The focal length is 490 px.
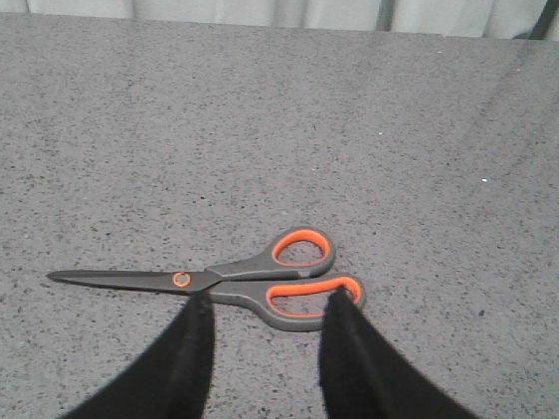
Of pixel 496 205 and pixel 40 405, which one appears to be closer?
pixel 40 405

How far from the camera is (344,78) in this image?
0.52 meters

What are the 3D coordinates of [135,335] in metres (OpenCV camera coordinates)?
(-0.084, 0.074, 0.291)

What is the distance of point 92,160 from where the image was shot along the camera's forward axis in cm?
37.8

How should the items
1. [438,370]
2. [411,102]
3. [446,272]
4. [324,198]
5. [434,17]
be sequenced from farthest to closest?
[434,17]
[411,102]
[324,198]
[446,272]
[438,370]

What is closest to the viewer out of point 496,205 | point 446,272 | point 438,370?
point 438,370

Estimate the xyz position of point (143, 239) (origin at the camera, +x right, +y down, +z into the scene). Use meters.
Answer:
(-0.093, 0.020, 0.337)

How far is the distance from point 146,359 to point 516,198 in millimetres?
418

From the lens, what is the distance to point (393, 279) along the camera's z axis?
350 millimetres

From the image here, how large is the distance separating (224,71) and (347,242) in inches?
9.14

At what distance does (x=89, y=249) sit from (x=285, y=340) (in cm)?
14.2

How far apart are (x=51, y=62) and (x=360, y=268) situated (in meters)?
0.34

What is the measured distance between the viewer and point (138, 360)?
0.08 metres

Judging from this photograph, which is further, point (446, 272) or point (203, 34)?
point (203, 34)

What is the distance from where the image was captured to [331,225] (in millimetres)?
375

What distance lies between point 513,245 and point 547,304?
0.171ft

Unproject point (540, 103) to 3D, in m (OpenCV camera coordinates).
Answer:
(0.289, -0.118, 0.548)

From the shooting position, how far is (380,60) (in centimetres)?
55.8

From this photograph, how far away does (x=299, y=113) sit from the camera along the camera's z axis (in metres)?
0.46

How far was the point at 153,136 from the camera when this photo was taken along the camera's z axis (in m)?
0.41

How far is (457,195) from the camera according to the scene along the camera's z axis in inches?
16.60

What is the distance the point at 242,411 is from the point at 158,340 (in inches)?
7.99

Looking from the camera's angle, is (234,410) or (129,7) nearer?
(234,410)
